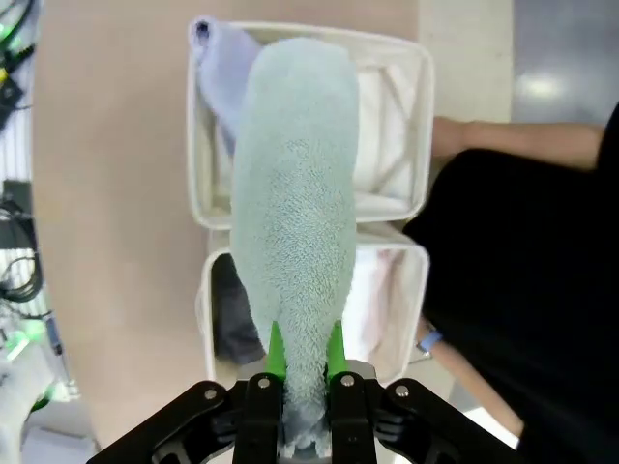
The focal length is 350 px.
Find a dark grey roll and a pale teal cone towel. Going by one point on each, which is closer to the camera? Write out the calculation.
Dark grey roll: at (233, 314), depth ~ 46.1 cm
Pale teal cone towel: at (295, 213), depth ~ 15.1 cm
Depths: 15.1 < 46.1
Closer: pale teal cone towel
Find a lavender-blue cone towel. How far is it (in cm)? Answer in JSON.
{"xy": [221, 72], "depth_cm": 27.8}
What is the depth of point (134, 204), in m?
0.462
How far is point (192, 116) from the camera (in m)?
0.325
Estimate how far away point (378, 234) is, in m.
0.438
